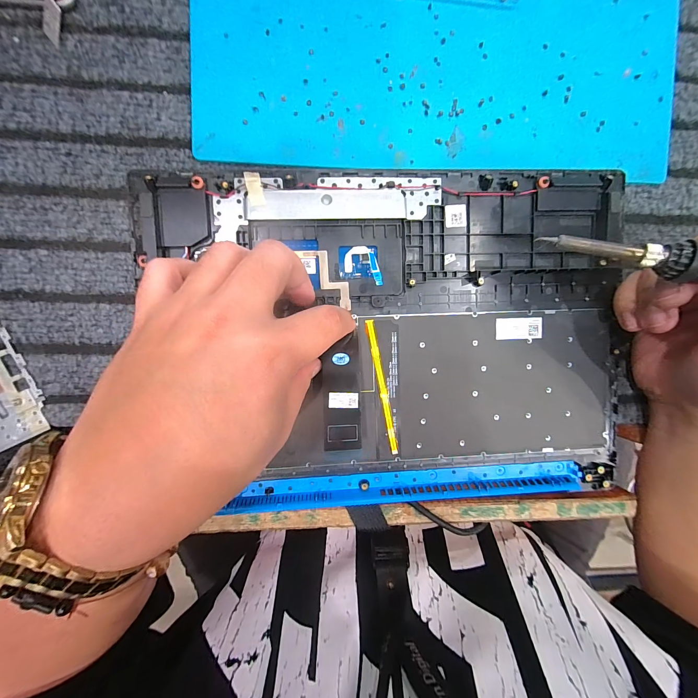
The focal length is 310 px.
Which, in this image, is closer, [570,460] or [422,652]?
[422,652]

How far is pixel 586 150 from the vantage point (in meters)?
0.228

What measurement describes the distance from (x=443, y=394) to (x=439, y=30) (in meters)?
0.258

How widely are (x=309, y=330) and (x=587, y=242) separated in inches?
6.69

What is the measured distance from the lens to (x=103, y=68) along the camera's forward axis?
0.205 m

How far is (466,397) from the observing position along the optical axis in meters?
0.232

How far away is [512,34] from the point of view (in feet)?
0.717

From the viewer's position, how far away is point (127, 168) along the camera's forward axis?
0.209m

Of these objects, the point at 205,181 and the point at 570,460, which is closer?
the point at 205,181

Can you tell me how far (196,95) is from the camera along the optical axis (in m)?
0.206

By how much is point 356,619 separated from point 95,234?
0.326m

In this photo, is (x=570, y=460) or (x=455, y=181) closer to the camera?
(x=455, y=181)

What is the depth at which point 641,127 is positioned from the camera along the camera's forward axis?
9.07 inches

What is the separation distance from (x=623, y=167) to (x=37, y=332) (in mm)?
439

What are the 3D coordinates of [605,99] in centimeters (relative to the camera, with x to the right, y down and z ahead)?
(18.9, -18.4, 22.6)

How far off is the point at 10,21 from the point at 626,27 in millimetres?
426

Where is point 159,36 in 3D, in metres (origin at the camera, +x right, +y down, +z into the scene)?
(-0.127, -0.210, 0.206)

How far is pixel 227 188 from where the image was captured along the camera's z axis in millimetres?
207

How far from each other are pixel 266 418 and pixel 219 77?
0.231 meters

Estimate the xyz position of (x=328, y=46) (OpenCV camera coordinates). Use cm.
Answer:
(-1.4, -20.8, 21.1)

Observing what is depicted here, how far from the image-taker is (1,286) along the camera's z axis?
20.7 cm
